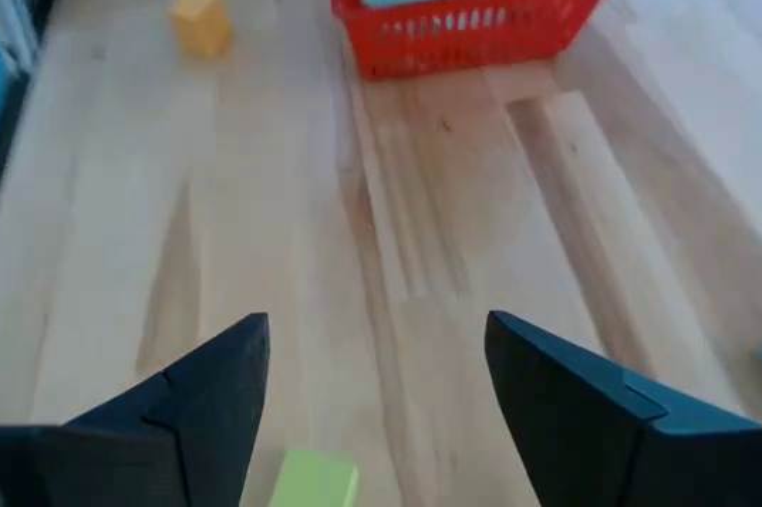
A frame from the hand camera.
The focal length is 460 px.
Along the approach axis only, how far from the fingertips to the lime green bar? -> 4.8 centimeters more.
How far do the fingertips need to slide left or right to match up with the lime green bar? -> Something like 1.9 centimeters to the left.
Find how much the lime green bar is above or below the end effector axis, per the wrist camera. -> Roughly 9.8 centimeters down.
